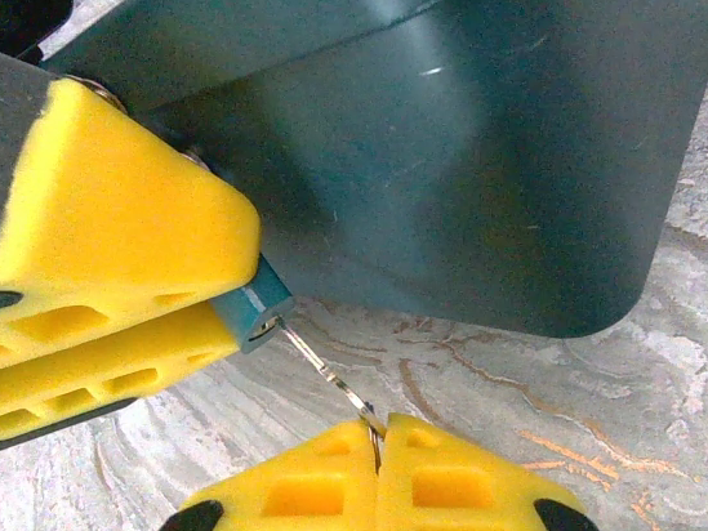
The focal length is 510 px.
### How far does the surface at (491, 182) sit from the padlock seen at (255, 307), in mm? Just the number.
50

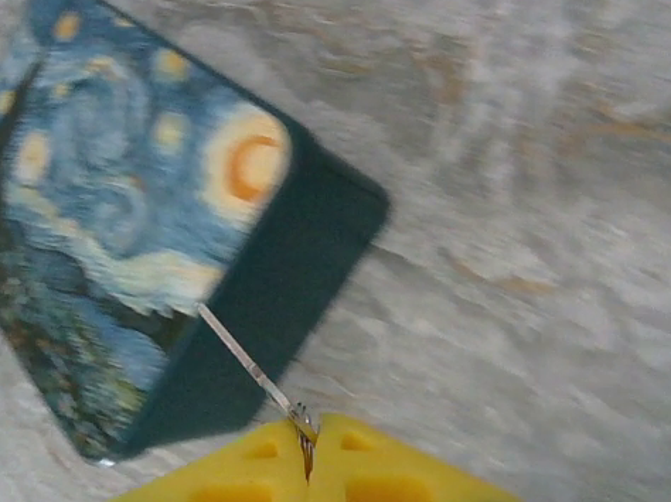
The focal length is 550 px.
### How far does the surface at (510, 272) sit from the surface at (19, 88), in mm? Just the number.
212

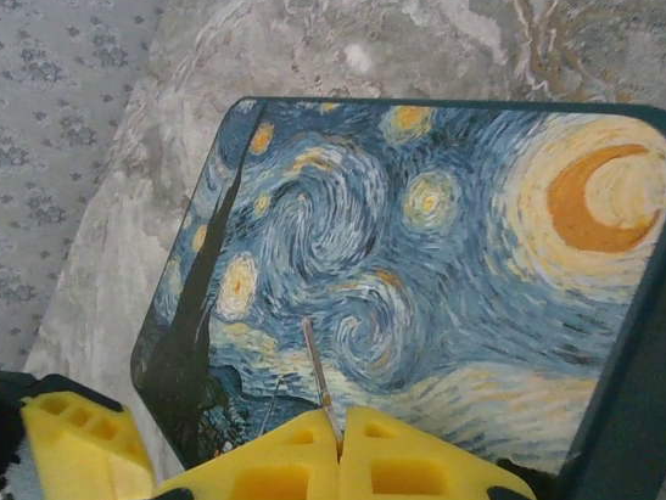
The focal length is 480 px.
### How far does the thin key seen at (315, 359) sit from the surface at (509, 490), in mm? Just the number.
63

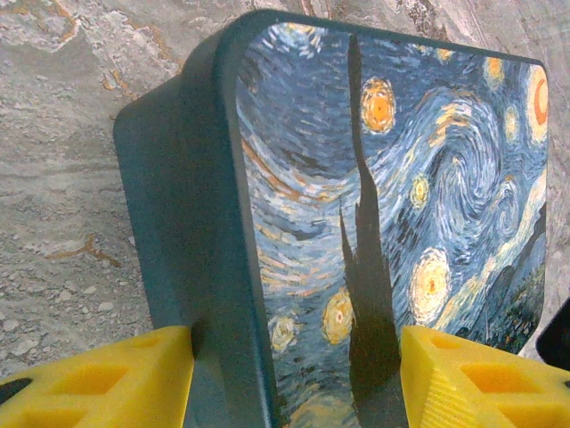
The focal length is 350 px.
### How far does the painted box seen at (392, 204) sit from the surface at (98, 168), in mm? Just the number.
90

